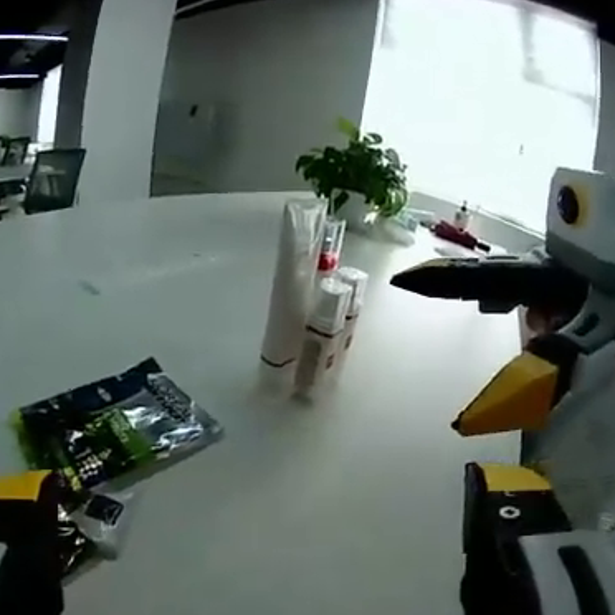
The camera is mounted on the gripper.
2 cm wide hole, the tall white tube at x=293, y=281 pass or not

No.

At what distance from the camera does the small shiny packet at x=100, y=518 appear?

18.6 cm.

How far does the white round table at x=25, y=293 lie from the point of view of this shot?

43.5 cm.

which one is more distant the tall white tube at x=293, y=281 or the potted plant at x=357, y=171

The potted plant.

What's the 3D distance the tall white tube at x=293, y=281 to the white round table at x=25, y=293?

40.6 cm.

